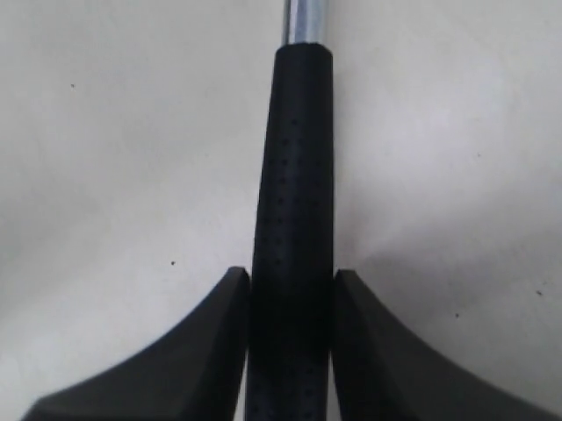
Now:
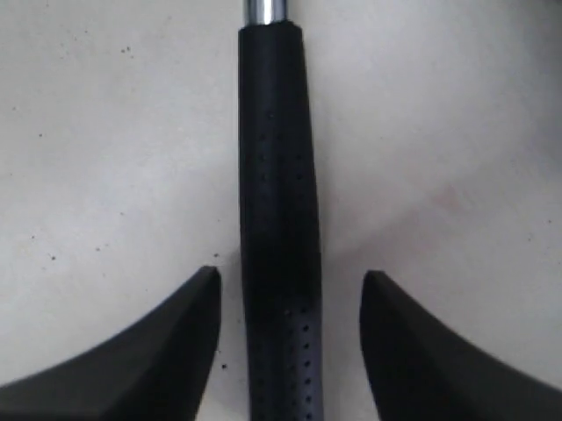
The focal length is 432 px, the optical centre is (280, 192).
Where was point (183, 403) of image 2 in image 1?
on the gripper
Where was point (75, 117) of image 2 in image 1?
out of view
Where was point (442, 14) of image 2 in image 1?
out of view
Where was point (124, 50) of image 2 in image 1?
out of view
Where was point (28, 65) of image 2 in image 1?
out of view
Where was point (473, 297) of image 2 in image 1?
out of view
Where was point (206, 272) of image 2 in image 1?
on the gripper
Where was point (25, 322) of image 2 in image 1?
out of view
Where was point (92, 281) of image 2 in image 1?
out of view
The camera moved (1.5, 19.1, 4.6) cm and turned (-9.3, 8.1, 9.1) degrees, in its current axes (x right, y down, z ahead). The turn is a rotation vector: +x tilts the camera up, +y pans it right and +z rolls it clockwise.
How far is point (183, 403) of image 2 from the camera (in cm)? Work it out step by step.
In image 1: it moves with the camera, so can't triangulate
Depth by eye ≈ 8.8 cm
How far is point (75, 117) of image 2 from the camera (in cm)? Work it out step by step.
In image 1: out of view, so can't triangulate
Depth by eye ≈ 13.3 cm
